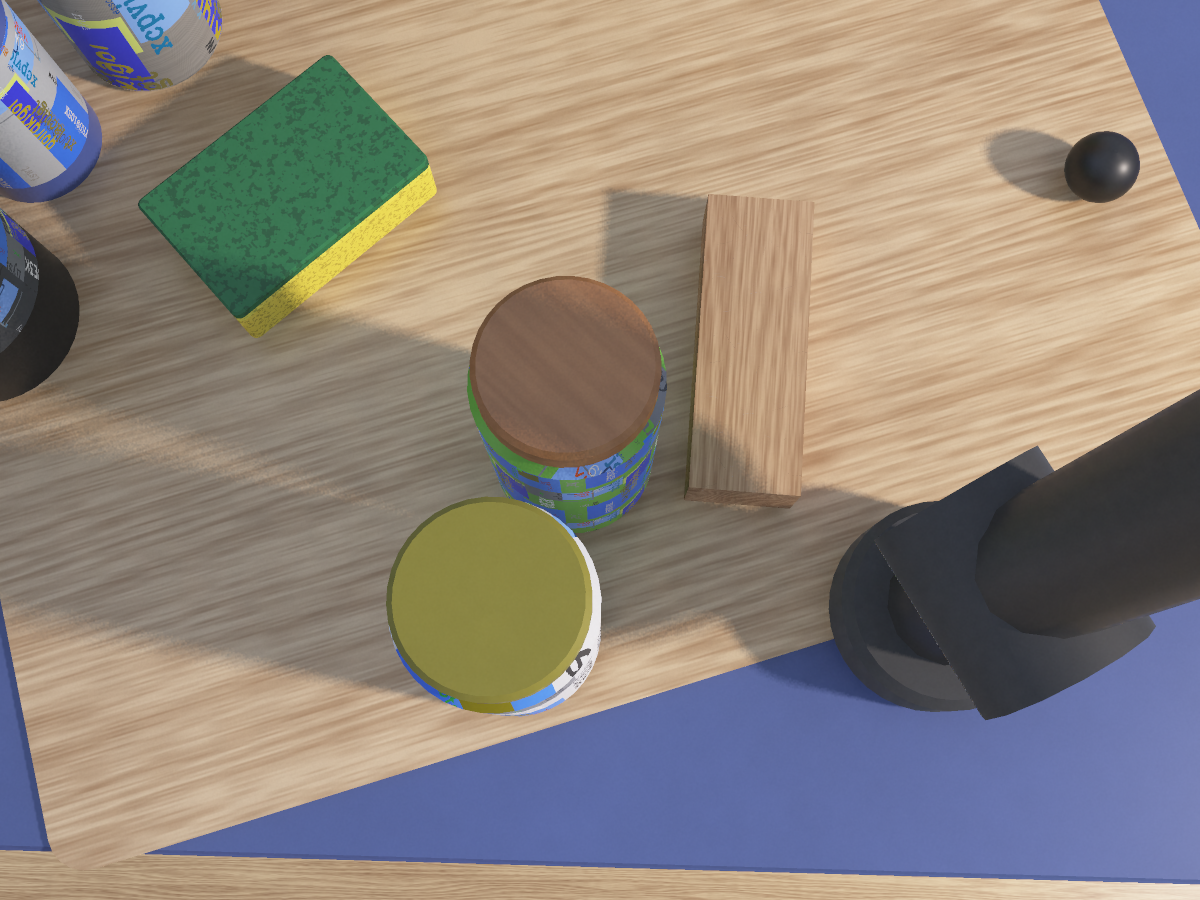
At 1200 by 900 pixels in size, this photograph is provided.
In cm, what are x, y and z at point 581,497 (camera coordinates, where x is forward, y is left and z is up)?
(42.9, 0.6, -1.6)

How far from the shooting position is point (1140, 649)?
1.655ft

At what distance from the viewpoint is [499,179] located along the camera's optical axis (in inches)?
21.53

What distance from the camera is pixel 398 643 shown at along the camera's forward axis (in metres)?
0.37

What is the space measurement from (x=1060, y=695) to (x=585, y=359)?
0.844 feet

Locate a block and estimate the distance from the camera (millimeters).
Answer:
[750, 352], 499 millimeters

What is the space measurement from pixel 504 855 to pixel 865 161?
0.33 metres

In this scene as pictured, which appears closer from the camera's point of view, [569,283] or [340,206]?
[569,283]

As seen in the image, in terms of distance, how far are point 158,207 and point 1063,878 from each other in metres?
0.45

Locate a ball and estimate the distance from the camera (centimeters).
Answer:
(1102, 167), 51.8 centimeters

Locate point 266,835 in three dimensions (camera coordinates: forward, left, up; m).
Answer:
(0.488, 0.132, -0.152)

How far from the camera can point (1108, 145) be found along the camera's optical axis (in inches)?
20.40

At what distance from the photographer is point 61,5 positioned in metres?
0.49

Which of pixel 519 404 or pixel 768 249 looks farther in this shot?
pixel 768 249

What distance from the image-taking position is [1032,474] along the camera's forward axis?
0.38 m

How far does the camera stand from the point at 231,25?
22.17 inches

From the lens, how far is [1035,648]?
0.37 metres

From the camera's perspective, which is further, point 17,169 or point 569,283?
point 17,169

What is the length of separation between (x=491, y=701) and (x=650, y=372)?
4.37 inches
